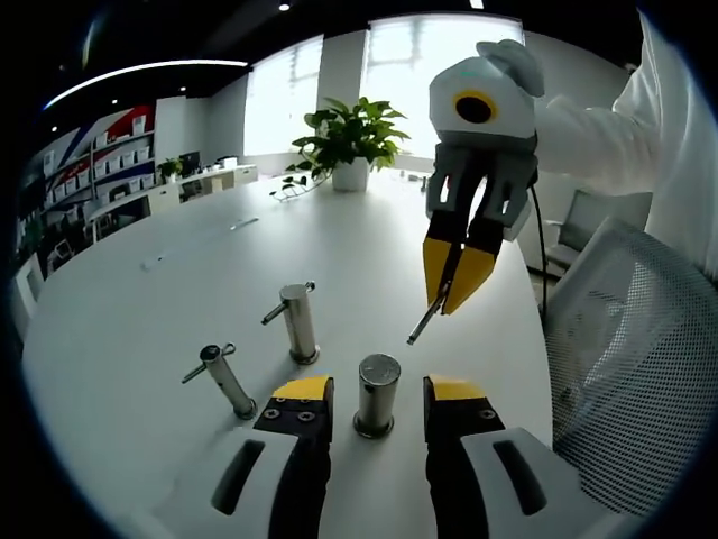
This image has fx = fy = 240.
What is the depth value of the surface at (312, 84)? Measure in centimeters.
approx. 239.3 cm

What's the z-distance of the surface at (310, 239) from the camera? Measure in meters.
approx. 0.398 m

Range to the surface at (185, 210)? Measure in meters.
approx. 0.610 m

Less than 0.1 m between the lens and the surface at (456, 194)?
no

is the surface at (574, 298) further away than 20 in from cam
no

